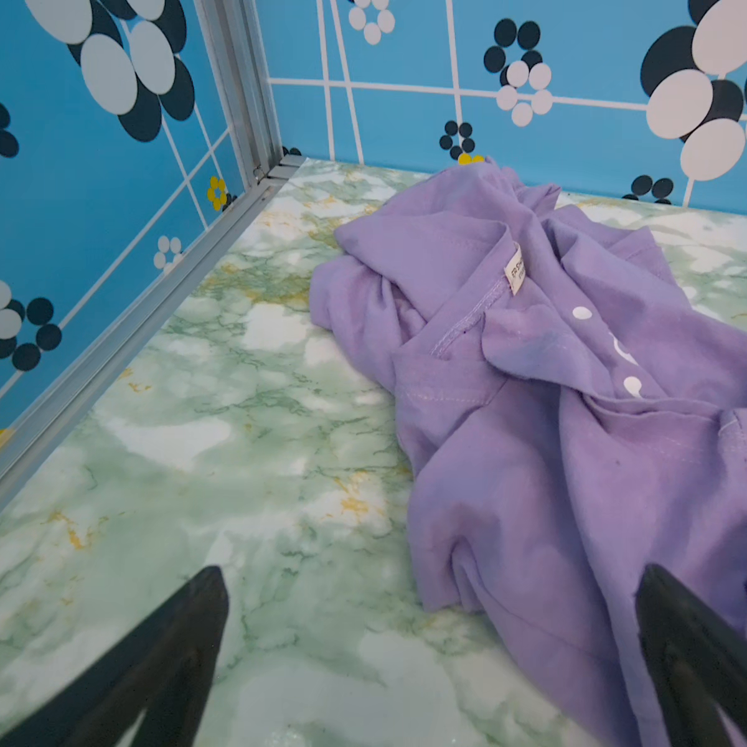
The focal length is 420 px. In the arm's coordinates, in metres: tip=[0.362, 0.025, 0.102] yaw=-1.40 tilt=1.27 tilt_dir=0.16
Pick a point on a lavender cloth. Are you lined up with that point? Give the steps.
Lavender cloth: at (629, 437)
Going straight down, the gripper lands at: (412, 681)
Gap right in the image ≈ 0.093 m
Gap up in the image ≈ 0.073 m
Image right, in the arm's axes = (cos(yaw), sin(yaw)) = (cos(-1.40), sin(-1.40)) = (0.170, -0.985)
Image up, in the arm's axes = (-sin(yaw), cos(yaw)) = (0.985, 0.170)
Move = gap right * image right + gap up * image up = 0.093 * (0.170, -0.985) + 0.073 * (0.985, 0.170) = (0.088, -0.079) m
Goal = tip + move = (0.362, 0.025) + (0.088, -0.079) = (0.450, -0.054) m
Length of the move = sqrt(0.088^2 + (-0.079)^2) = 0.118 m
Lined up (within 0.02 m)? 0.118 >= 0.02, so no
